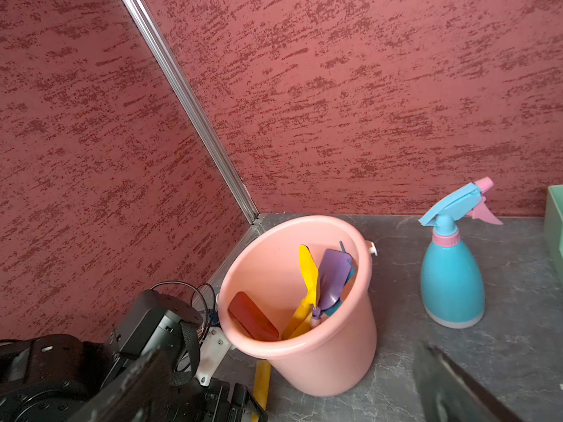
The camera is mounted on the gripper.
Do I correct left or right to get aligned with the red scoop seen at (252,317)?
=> Left.
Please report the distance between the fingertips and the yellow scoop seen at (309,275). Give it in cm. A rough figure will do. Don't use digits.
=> Twenty-eight centimetres.
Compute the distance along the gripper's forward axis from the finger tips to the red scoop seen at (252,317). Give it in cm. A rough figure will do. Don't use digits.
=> Twenty-one centimetres.
